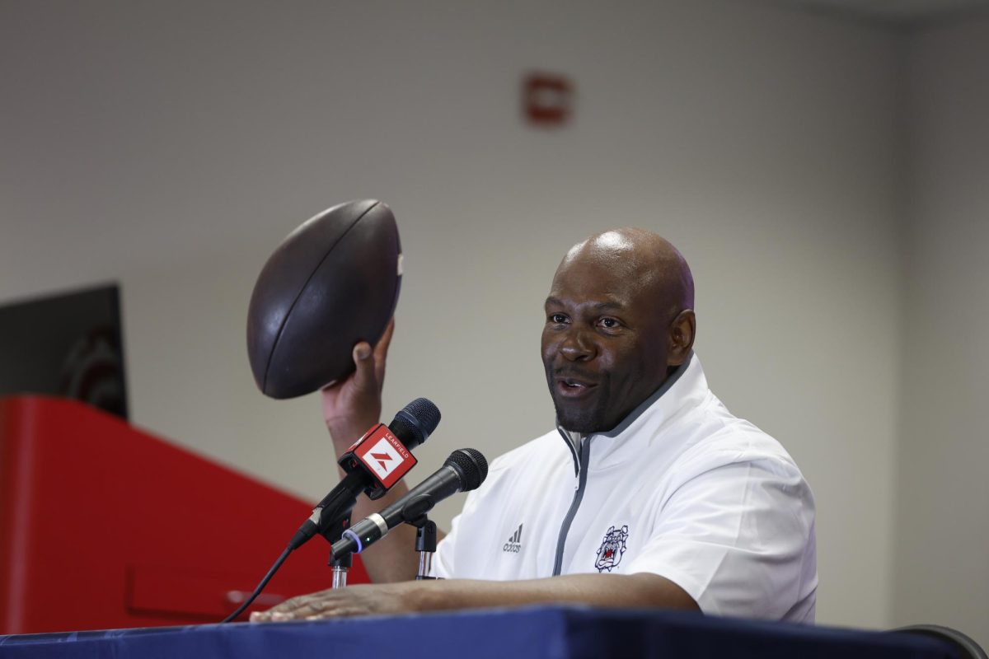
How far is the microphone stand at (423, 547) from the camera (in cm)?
580.0
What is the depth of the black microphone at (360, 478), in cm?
580.6
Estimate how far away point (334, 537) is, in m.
5.805
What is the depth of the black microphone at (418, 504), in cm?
575.8
